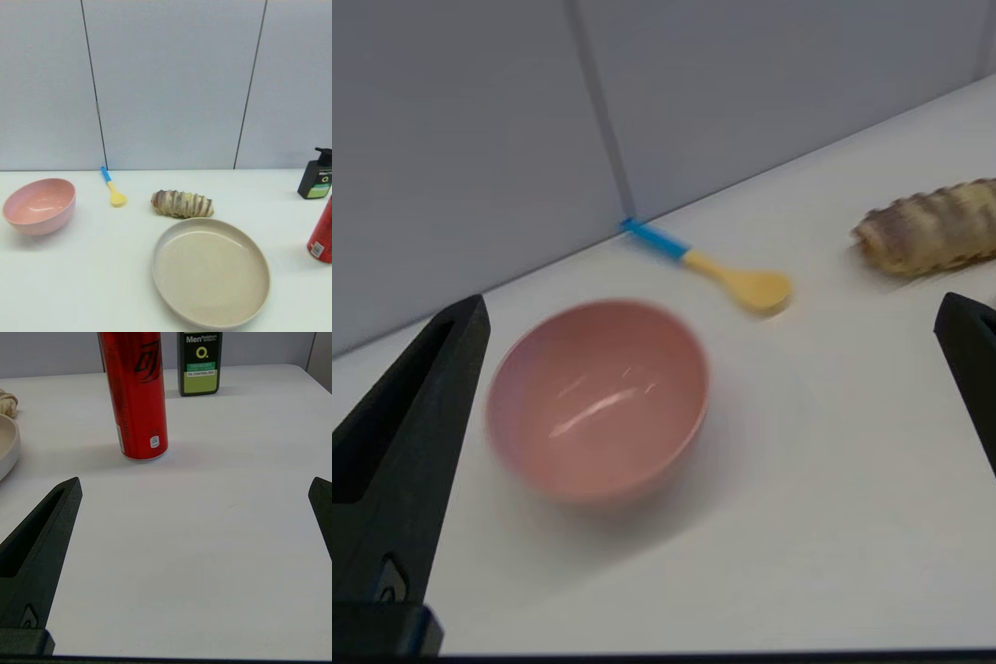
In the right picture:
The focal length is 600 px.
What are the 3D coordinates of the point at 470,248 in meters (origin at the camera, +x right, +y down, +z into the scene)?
(-0.172, -0.074, 0.533)

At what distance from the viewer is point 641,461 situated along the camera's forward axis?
1.344ft

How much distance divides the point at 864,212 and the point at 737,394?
22.5cm

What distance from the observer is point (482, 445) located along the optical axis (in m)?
0.46

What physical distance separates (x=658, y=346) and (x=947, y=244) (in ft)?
0.79

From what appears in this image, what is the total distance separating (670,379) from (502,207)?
22.2 centimetres

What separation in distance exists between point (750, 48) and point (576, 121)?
0.534 feet

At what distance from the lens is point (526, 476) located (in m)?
0.38

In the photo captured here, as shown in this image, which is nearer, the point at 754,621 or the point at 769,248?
the point at 754,621

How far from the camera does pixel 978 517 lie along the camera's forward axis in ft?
1.17

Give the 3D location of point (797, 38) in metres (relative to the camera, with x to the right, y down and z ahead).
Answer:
(0.117, -0.258, 0.522)

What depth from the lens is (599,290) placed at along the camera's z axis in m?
0.54

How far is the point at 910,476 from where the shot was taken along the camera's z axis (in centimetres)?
38.2

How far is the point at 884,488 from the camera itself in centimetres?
38.0

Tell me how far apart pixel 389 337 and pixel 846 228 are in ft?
1.42

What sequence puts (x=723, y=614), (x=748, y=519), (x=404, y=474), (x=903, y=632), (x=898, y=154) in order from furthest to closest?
(x=898, y=154), (x=748, y=519), (x=723, y=614), (x=903, y=632), (x=404, y=474)

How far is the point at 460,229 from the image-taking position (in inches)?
20.31

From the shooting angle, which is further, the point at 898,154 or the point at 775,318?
the point at 898,154

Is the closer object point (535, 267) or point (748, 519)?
point (748, 519)

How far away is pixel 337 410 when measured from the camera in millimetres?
512

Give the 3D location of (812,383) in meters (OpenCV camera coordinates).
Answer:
(0.110, 0.038, 0.441)

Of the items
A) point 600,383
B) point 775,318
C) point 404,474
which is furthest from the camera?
point 775,318
